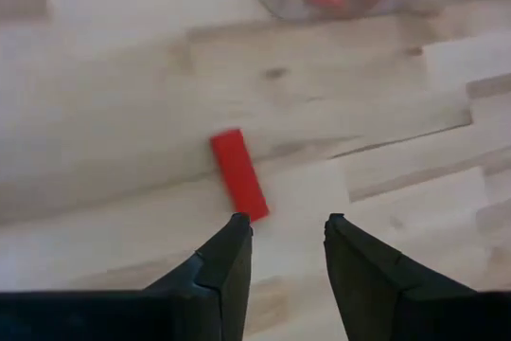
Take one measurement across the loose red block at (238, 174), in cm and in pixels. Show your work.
Physical span ≈ 7.6 cm
Edge pixels: (223, 131), (255, 221)
Apparent span = √((255 − 223)² + (221 − 131)²) = 96 px
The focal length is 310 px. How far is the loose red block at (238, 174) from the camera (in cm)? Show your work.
Depth = focal length × physical span / apparent span = 310 × 7.6 / 96 = 24.5 cm
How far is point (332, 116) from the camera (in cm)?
28.0
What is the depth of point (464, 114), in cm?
31.2
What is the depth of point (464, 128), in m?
0.312
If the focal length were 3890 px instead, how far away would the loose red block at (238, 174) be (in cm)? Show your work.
Depth = focal length × physical span / apparent span = 3890 × 7.6 / 96 = 308.0 cm
